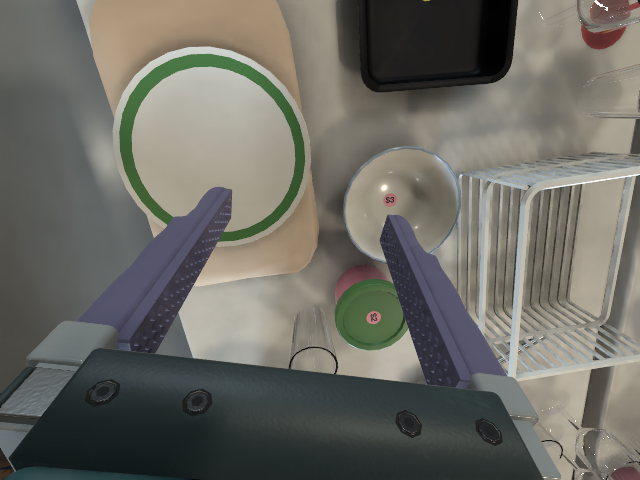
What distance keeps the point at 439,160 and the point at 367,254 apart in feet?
0.513

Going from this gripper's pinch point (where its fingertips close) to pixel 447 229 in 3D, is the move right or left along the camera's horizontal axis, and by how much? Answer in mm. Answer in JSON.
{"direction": "right", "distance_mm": 187}

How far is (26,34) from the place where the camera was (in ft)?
3.278

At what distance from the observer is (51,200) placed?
3.819 ft

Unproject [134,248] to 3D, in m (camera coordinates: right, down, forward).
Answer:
(-0.732, 0.034, 1.243)

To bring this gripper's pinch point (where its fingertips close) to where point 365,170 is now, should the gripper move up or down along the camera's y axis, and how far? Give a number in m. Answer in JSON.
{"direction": "up", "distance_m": 0.084}

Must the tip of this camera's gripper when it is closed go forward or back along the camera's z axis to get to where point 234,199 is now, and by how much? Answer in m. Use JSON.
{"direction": "forward", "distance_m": 0.268}

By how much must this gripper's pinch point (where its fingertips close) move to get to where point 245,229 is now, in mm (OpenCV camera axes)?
(-99, -2, 277)

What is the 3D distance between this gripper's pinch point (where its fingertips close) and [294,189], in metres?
0.269

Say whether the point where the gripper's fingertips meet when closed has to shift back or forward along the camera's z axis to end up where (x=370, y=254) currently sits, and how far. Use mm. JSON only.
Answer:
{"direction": "forward", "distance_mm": 279}

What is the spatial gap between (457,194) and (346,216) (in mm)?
154

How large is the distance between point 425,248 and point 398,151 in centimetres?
14.6

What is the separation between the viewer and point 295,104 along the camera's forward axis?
39.3cm

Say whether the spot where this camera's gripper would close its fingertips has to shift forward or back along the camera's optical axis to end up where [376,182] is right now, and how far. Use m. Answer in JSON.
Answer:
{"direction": "forward", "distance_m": 0.308}

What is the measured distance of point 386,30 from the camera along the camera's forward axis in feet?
1.357

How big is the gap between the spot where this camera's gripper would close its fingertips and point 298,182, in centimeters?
26.8

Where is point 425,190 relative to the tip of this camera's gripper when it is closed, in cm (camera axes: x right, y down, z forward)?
(16.4, -6.1, 30.3)

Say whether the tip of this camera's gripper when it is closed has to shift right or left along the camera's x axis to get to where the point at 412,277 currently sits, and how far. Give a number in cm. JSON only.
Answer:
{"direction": "right", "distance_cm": 4.1}

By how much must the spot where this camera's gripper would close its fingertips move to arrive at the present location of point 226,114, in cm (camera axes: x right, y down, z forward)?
(-11.3, -14.7, 23.4)

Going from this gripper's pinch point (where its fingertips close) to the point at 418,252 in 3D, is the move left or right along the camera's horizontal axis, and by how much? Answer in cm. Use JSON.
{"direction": "right", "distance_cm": 4.7}
